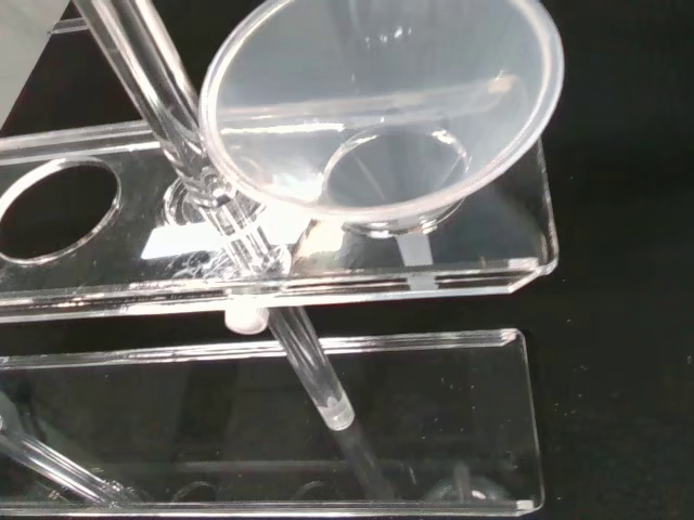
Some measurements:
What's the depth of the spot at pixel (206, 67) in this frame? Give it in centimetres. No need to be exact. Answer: About 57 centimetres.
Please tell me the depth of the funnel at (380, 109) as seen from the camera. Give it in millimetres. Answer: I'd estimate 213 millimetres.
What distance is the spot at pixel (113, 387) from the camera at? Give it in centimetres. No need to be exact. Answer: 39 centimetres from the camera.
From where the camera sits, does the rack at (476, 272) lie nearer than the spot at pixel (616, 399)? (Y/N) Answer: Y
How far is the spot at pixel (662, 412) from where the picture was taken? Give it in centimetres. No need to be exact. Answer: Somewhere near 33 centimetres.
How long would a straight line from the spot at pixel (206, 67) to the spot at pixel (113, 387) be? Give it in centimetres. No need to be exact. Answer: 30 centimetres or so.
